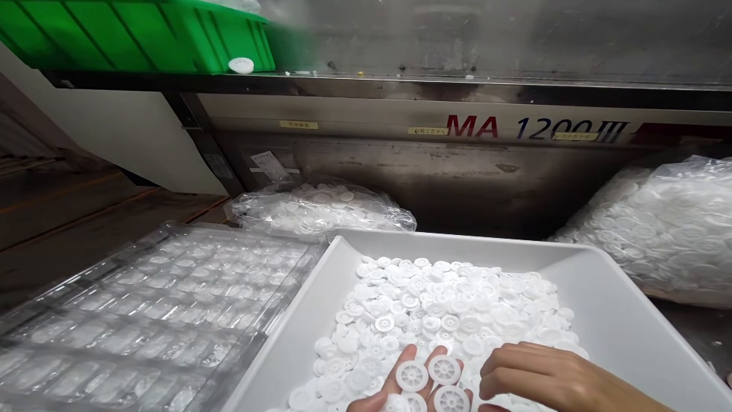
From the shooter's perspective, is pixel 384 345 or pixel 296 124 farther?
pixel 296 124

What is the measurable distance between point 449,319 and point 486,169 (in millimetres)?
393

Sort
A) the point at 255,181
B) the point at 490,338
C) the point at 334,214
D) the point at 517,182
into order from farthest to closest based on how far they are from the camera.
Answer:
the point at 255,181 > the point at 517,182 > the point at 334,214 > the point at 490,338

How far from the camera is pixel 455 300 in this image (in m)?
0.325

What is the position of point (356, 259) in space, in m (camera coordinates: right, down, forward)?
(-0.018, 0.141, 0.458)

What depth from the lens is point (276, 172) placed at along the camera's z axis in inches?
23.04

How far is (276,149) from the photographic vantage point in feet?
1.833

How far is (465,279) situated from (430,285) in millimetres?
72

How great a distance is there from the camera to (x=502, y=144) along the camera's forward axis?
45.9 centimetres

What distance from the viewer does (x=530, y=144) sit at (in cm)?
44.9

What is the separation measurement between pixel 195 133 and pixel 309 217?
1.119 ft

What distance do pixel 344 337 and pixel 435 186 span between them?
436mm

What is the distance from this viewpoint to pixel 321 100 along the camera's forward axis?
0.490 metres

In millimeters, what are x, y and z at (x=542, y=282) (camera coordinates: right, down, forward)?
(320, 184, 374)

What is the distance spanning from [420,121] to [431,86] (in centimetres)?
29.7

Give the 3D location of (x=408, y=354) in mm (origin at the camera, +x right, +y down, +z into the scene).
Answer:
(40, 187, 201)

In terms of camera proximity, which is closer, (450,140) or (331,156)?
(450,140)

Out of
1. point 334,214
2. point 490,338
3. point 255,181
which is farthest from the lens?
point 255,181

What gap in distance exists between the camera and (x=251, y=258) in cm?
44.5

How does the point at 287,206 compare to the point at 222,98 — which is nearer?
the point at 287,206

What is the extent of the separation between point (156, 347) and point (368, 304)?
26.2cm

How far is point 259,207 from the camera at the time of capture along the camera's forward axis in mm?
483

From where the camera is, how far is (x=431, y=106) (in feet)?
1.514
